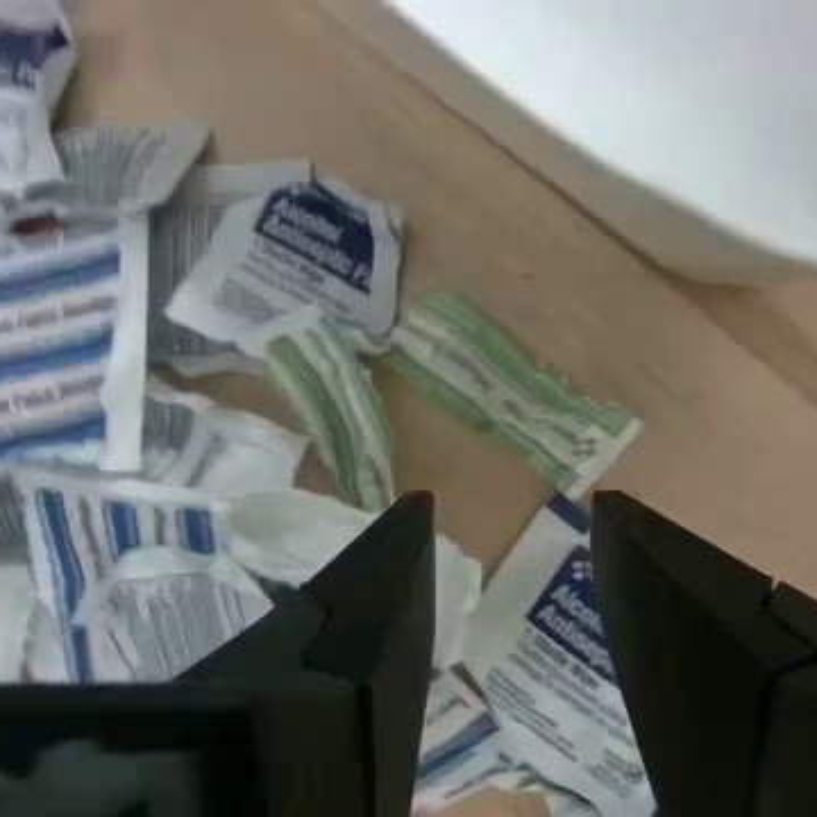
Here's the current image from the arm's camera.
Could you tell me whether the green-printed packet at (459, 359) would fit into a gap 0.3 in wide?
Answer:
No
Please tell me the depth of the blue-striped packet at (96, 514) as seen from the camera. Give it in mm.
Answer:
That's 151 mm.
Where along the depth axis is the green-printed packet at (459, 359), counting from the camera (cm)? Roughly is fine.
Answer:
It's 15 cm away.
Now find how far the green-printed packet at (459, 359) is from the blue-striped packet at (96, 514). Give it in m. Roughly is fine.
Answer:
Approximately 0.08 m.
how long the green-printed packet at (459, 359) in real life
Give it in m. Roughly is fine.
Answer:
close to 0.05 m
